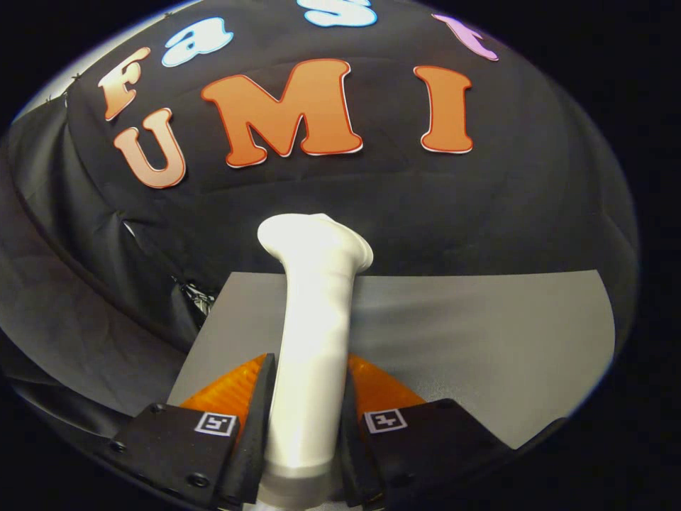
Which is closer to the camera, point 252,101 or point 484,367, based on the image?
point 484,367

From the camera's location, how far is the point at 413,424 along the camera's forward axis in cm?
5.9

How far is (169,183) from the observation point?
596 millimetres

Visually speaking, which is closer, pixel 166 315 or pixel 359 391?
pixel 359 391

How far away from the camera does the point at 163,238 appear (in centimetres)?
74.9

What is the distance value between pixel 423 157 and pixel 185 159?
72.2 centimetres

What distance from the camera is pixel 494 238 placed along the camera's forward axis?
76.2 centimetres

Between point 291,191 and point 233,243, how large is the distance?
32.0 cm

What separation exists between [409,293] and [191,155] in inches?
28.33

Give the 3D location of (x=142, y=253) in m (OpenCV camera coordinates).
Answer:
(-0.841, -0.024, 0.730)

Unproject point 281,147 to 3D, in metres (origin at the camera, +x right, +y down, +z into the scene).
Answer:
(-0.150, -0.346, 0.568)

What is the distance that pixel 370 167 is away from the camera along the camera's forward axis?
62.5cm

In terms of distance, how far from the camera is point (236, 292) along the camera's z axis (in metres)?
0.226

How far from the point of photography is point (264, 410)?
75 millimetres

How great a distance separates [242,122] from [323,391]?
2.250ft

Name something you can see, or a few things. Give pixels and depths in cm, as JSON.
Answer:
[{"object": "white garment steamer", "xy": [311, 319], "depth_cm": 12.5}, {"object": "black cloth wall", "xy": [482, 213], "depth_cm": 70.3}, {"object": "grey table", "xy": [241, 305], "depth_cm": 21.0}]

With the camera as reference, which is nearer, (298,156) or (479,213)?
(298,156)

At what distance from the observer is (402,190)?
667 mm
